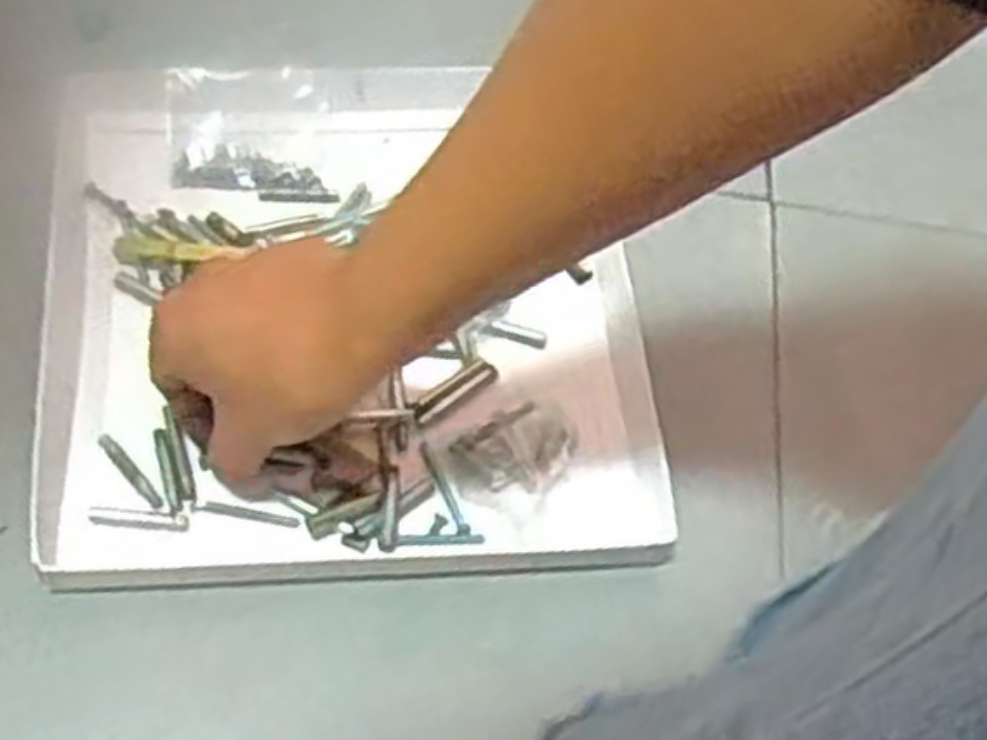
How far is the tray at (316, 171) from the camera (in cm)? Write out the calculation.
Edges: (39, 345), (645, 345)
True span ≈ 24.2 cm
Span in pixels = 645 - 39 = 606 px
Focal length ≈ 1250 px
Distance from the camera = focal length × true span / span in pixels = 1250 × 24.2 / 606 = 49.9 cm
